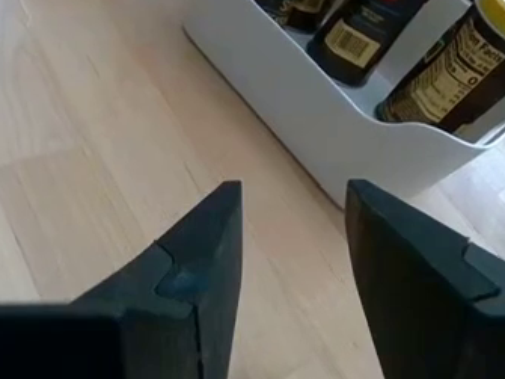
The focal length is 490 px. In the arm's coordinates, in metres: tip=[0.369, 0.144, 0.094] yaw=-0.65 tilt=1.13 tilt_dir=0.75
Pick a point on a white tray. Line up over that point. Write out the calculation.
White tray: at (344, 147)
Spot straight below the gripper: (185, 354)
Error right in the image ≈ 0.065 m
Error up in the image ≈ 0.096 m
Image right, in the arm's axes = (cos(yaw), sin(yaw)) = (cos(-0.65), sin(-0.65)) = (0.796, -0.605)
Image up, in the arm's axes = (-sin(yaw), cos(yaw)) = (0.605, 0.796)
Move = error right × image right + error up × image up = 0.065 × (0.796, -0.605) + 0.096 × (0.605, 0.796) = (0.110, 0.037) m
Target = tip + move = (0.369, 0.144) + (0.110, 0.037) = (0.479, 0.181) m
Distance to move = √(0.110² + 0.037²) = 0.116 m
Lined up before moving (within 0.02 m)? 0.116 ≥ 0.02, so no
